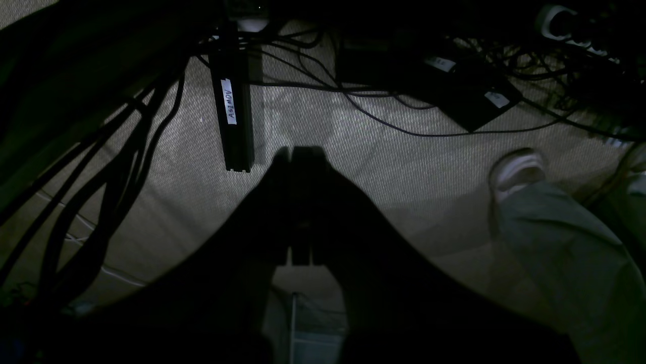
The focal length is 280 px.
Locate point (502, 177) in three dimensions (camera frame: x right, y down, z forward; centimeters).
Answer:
(45.7, -1.2, 70.2)

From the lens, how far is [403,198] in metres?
0.764

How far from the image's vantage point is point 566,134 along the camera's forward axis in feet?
2.082

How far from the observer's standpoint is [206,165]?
67.5 centimetres

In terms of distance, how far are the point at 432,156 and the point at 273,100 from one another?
403 mm

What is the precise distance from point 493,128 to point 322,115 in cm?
39.2

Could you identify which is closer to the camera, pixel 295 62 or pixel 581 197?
pixel 295 62

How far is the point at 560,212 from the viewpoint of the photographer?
681 mm

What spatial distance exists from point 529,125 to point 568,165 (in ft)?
0.616

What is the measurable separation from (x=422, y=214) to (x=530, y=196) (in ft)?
0.895

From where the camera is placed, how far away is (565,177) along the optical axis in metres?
0.715

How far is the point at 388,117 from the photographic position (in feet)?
2.024

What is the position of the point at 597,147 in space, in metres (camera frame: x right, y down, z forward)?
(0.655, -0.084, 0.653)

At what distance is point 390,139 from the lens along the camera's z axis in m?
0.651

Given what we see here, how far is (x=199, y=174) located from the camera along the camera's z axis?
2.276 feet

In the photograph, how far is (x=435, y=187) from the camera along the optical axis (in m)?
0.741

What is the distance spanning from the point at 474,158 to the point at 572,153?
0.235 meters

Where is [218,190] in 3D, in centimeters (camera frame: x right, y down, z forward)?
(-27.7, 2.2, 72.9)

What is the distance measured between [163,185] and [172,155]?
0.356 feet
